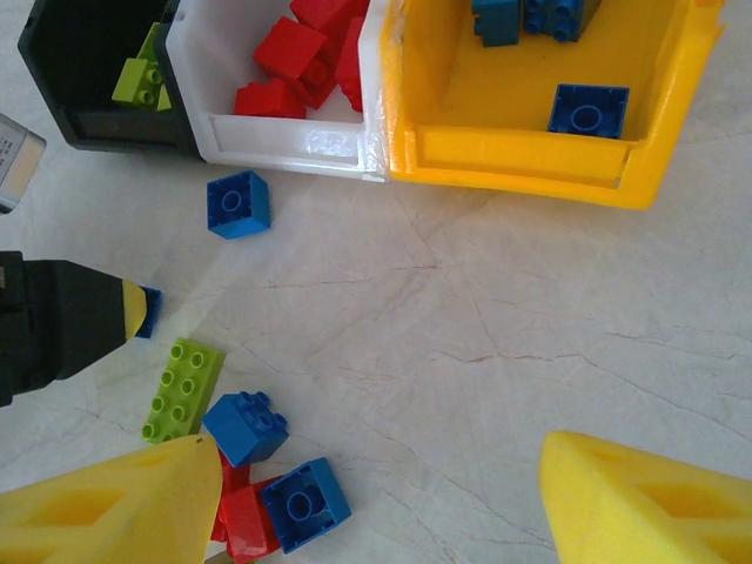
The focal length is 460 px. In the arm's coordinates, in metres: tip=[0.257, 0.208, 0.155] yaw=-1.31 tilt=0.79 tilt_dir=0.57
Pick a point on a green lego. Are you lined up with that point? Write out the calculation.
Green lego: pixel (139, 82)
Where the gripper would land, going straight down: (465, 433)
Gap right in the image ≈ -0.194 m
Gap up in the image ≈ 0.226 m
Image right, in the arm's axes = (cos(yaw), sin(yaw)) = (cos(-1.31), sin(-1.31)) = (0.258, -0.966)
Image up, in the arm's axes = (-sin(yaw), cos(yaw)) = (0.966, 0.258)
Move = gap right * image right + gap up * image up = -0.194 * (0.258, -0.966) + 0.226 * (0.966, 0.258) = (0.168, 0.246) m
Goal = tip + move = (0.257, 0.208) + (0.168, 0.246) = (0.425, 0.454) m
Distance to move = sqrt(0.168^2 + 0.246^2) = 0.298 m
Lined up (within 0.02 m)? 0.298 >= 0.02, so no
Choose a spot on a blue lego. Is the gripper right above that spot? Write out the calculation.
Blue lego: pixel (307, 504)
Where the gripper would land, going straight down: (465, 433)
Gap right in the image ≈ -0.077 m
Gap up in the image ≈ -0.032 m
Image right, in the arm's axes = (cos(yaw), sin(yaw)) = (cos(-1.31), sin(-1.31)) = (0.258, -0.966)
Image up, in the arm's axes = (-sin(yaw), cos(yaw)) = (0.966, 0.258)
Move = gap right * image right + gap up * image up = -0.077 * (0.258, -0.966) + (-0.032) * (0.966, 0.258) = (-0.051, 0.066) m
Goal = tip + move = (0.257, 0.208) + (-0.051, 0.066) = (0.206, 0.274) m
Distance to move = sqrt((-0.051)^2 + 0.066^2) = 0.083 m
Lined up (within 0.02 m)? 0.083 >= 0.02, so no
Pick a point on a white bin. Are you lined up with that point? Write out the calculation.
White bin: pixel (215, 35)
Where the gripper would land, going straight down: (465, 433)
Gap right in the image ≈ -0.114 m
Gap up in the image ≈ 0.214 m
Image right, in the arm's axes = (cos(yaw), sin(yaw)) = (cos(-1.31), sin(-1.31)) = (0.258, -0.966)
Image up, in the arm's axes = (-sin(yaw), cos(yaw)) = (0.966, 0.258)
Move = gap right * image right + gap up * image up = -0.114 * (0.258, -0.966) + 0.214 * (0.966, 0.258) = (0.177, 0.165) m
Goal = tip + move = (0.257, 0.208) + (0.177, 0.165) = (0.434, 0.373) m
Distance to move = sqrt(0.177^2 + 0.165^2) = 0.242 m
Lined up (within 0.02 m)? 0.242 >= 0.02, so no
